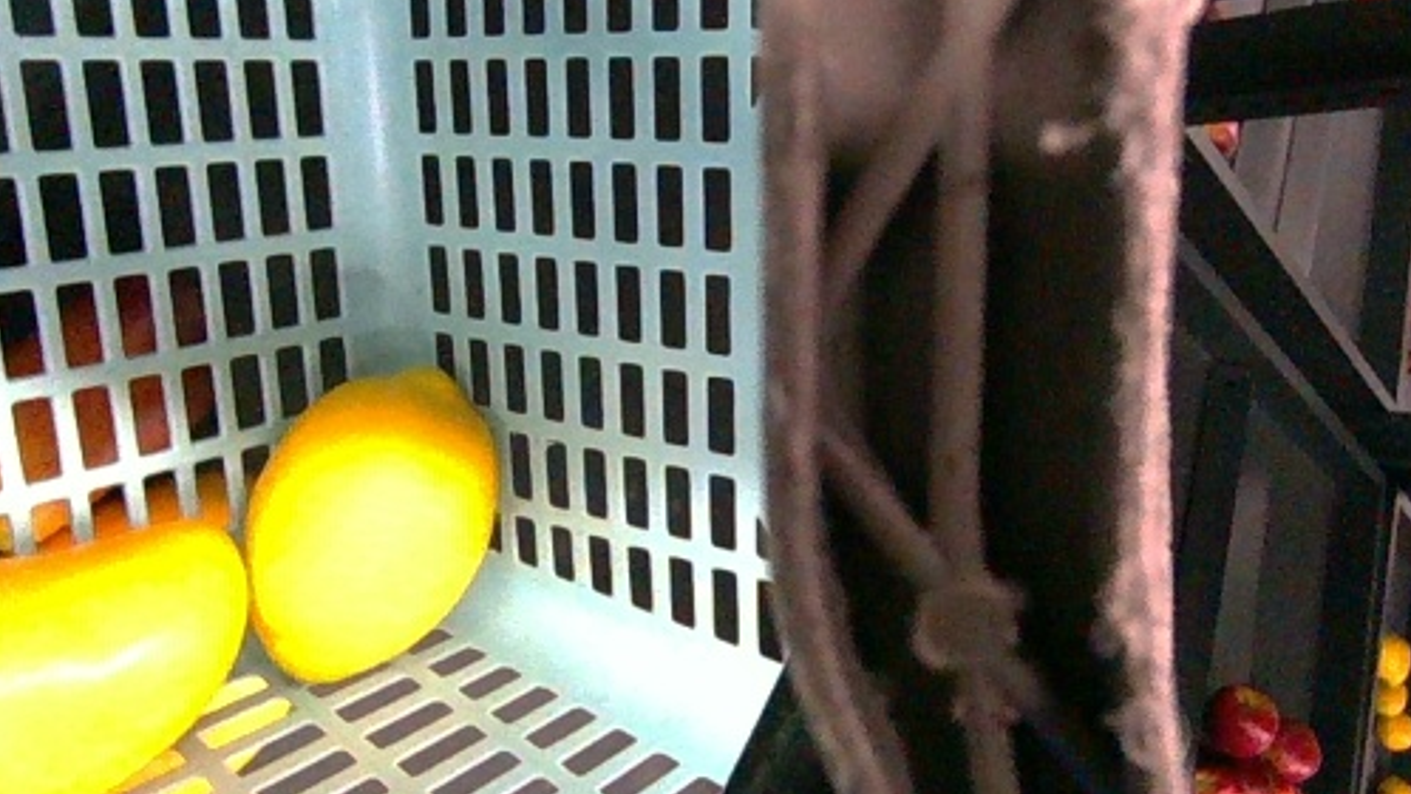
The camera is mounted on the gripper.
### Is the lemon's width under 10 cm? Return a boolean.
true

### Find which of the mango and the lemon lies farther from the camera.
The lemon, by depth.

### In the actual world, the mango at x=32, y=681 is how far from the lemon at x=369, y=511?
Best guess: 8.1 cm.

